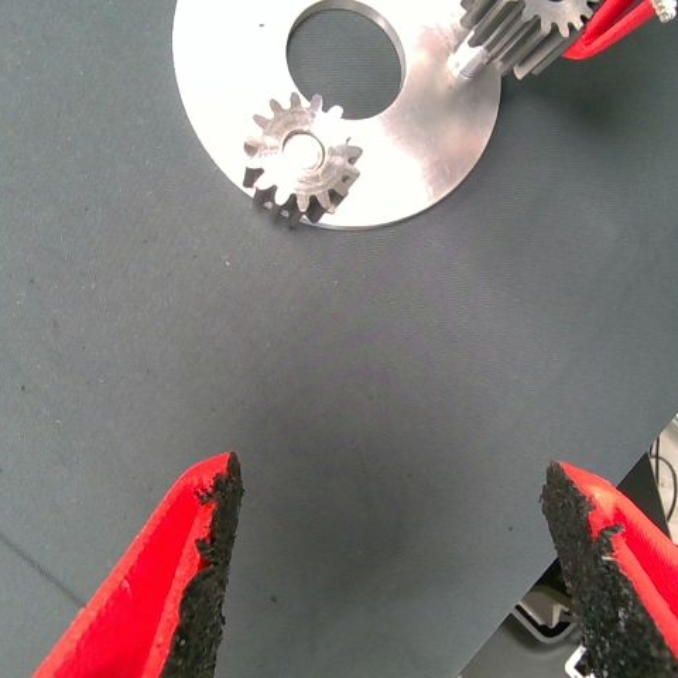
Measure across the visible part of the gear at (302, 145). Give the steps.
Physical size ~ 4.1 cm
Opposite edges: (302, 102), (302, 216)
Apparent size = 216 - 102 = 114 px
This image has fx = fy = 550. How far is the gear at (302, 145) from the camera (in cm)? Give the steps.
Distance = focal length * physical size / apparent size = 550 * 4.1 / 114 = 19.8 cm
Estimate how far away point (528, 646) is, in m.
0.847
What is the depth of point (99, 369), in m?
0.206
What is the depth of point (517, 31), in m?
0.191
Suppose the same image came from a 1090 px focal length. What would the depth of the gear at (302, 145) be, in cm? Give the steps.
Distance = focal length * physical size / apparent size = 1090 * 4.1 / 114 = 39.2 cm
